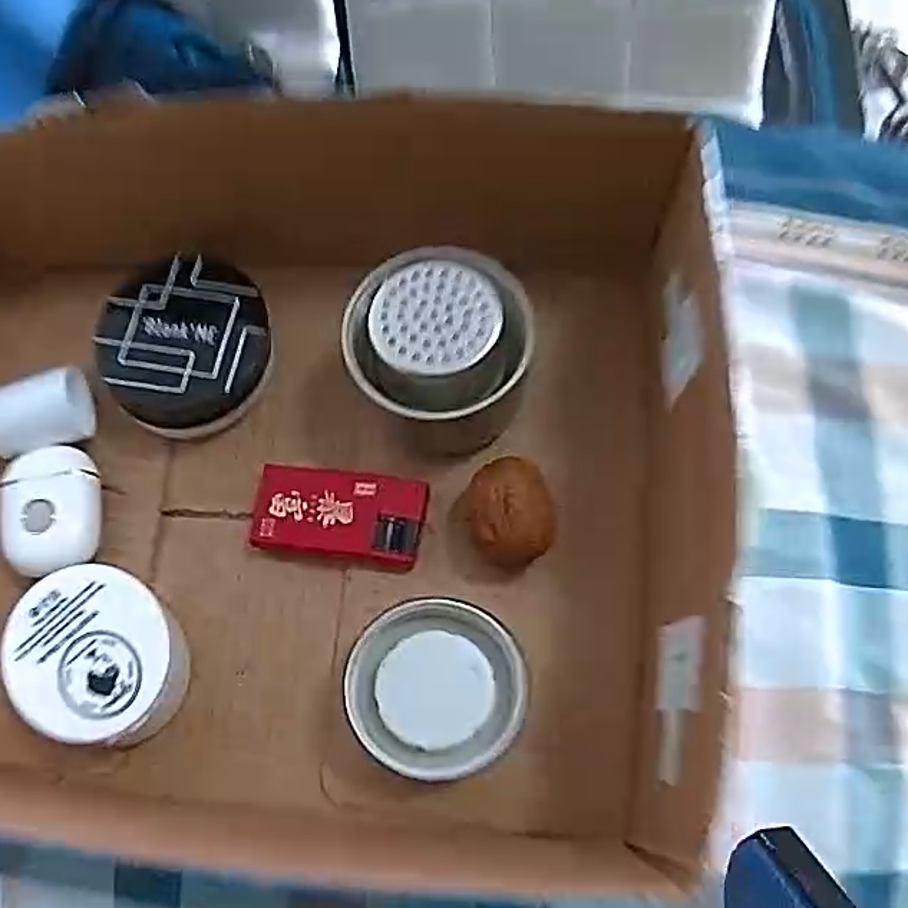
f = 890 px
**Question:** Panning which way, right or left, would be a mistake if you want the white round tin at (x=89, y=657) centred in the shot?
**Answer:** Right.

**Question:** With 12 o'clock as straight ahead, which is closer to the direction of the white earbud case at (x=46, y=504) for a viewer in front of the camera looking back at it: 9 o'clock or 3 o'clock?
**Answer:** 3 o'clock.

**Question:** Sweeping across the picture rightward, which of the walnut or the small white cylinder at (x=36, y=406) gets touched first?
**Answer:** The small white cylinder.

**Question:** To get the white round tin at (x=89, y=657) out of the picture by the longest sideways route, do I slide it right or left?
**Answer:** Right.

**Question:** Sliding the small white cylinder at (x=36, y=406) toward the walnut? Push it right or left, as the camera sees it?
**Answer:** Right.

